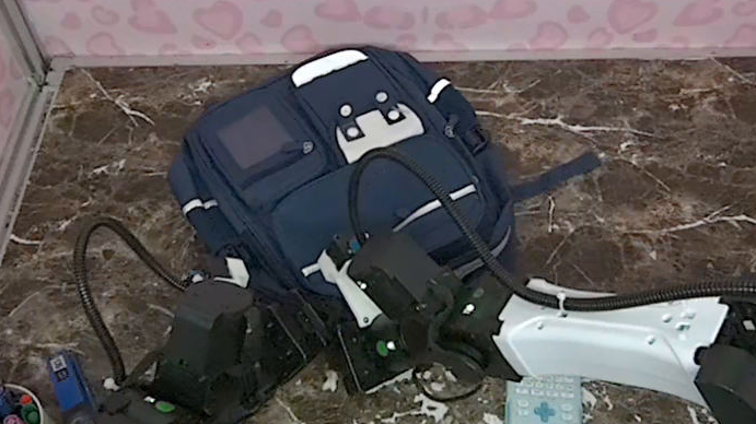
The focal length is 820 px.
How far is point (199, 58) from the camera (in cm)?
125.6
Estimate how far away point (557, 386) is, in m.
0.889
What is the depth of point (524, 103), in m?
1.176
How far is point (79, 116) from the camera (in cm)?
117.3
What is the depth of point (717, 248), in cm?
102.3
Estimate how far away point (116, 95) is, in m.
1.198
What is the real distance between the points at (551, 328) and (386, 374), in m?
0.246
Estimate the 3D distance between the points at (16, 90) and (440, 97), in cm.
64.0
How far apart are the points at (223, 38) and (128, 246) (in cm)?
52.7
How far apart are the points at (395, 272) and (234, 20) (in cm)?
63.5
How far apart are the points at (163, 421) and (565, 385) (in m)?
0.450
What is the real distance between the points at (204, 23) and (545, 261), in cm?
60.6
